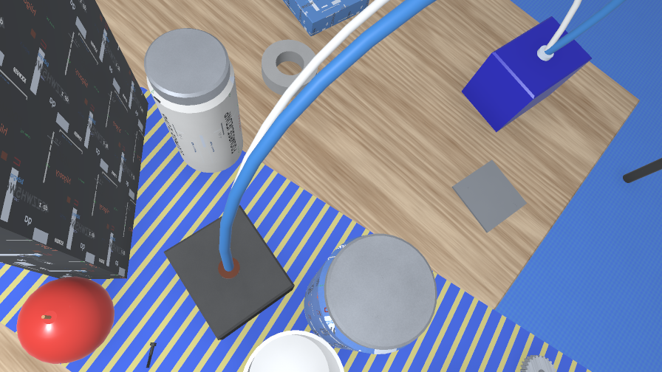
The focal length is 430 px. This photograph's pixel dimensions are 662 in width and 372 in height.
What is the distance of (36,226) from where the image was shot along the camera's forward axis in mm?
243

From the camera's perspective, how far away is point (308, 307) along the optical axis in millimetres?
366

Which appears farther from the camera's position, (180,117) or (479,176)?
(479,176)

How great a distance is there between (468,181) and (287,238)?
21.3cm

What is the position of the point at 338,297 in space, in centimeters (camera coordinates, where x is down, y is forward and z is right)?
(7.2, 27.4, 0.4)

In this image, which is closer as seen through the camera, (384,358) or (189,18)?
(384,358)

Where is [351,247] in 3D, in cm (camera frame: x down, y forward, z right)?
(4.1, 28.6, 1.4)

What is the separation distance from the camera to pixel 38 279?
0.389 meters

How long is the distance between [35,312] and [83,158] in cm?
12.8

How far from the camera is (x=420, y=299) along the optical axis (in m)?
0.281

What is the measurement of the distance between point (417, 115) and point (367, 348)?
0.992 ft

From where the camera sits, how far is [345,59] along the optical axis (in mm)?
212

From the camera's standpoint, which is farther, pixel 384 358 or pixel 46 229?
pixel 384 358

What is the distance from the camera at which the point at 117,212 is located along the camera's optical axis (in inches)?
14.61

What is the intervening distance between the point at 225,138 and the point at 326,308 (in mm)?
182

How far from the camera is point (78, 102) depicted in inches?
11.57

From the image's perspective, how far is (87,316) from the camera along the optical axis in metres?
0.335

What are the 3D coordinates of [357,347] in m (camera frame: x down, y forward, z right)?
(0.107, 0.283, 0.018)

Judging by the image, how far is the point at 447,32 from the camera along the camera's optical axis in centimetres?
55.1

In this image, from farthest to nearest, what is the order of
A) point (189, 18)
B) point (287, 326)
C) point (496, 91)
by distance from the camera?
point (189, 18)
point (496, 91)
point (287, 326)

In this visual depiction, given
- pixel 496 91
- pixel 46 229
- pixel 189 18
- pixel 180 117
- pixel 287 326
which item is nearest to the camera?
pixel 46 229

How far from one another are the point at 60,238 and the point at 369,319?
0.666 ft
